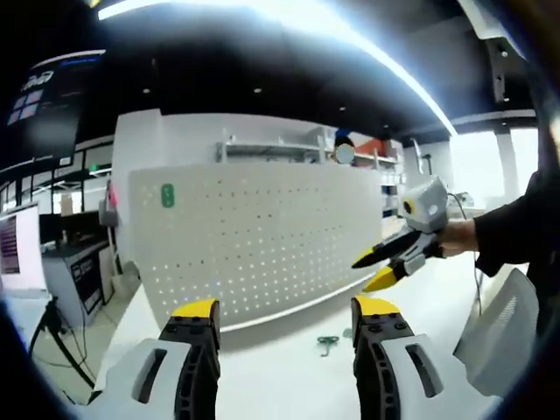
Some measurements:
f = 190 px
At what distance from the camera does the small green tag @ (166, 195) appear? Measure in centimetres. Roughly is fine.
Roughly 30 centimetres.
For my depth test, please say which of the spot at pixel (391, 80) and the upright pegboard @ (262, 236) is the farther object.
The spot at pixel (391, 80).
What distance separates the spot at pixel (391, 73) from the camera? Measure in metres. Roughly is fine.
Roughly 1.87 metres.
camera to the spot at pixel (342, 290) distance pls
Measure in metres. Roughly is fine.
Roughly 0.51 metres.
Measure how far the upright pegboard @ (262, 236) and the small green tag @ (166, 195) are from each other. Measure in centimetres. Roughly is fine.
Roughly 22 centimetres.
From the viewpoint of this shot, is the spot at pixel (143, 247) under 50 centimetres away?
Yes.
